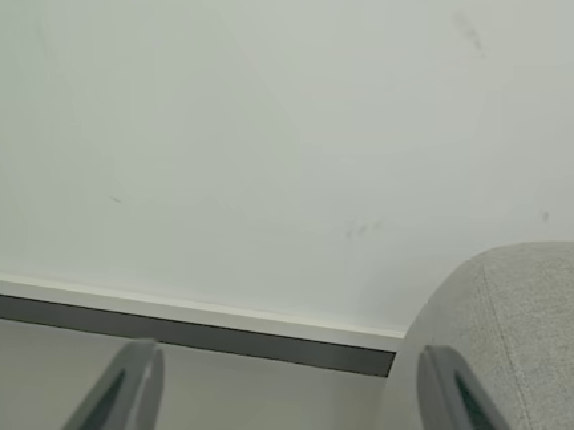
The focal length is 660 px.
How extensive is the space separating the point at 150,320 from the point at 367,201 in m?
0.321

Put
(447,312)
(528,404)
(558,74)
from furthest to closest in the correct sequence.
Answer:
(558,74) → (447,312) → (528,404)

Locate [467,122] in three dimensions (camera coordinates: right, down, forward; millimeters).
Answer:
(186, -94, 694)

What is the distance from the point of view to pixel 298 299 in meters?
0.809

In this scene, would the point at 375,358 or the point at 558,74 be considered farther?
the point at 375,358

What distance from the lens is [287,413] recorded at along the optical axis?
76.2cm

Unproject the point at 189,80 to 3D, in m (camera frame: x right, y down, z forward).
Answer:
(-0.102, -0.138, 0.713)

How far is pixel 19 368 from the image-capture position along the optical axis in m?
0.790

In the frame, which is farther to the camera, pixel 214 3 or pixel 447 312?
pixel 214 3

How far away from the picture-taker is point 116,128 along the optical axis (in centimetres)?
74.4

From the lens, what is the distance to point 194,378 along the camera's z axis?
80.6cm

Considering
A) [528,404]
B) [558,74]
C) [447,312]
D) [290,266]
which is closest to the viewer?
[528,404]

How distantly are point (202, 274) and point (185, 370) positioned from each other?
0.128 m

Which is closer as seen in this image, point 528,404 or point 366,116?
point 528,404

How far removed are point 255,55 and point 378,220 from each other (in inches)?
8.77

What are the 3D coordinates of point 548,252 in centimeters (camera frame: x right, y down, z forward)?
(18.6, 2.7, 46.3)

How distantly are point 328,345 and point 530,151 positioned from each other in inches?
13.16

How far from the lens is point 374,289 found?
792 millimetres

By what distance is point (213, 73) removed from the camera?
706mm

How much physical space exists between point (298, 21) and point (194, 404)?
0.442m

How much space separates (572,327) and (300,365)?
518 mm

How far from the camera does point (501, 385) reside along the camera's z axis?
0.351 m

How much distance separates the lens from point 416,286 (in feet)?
2.554
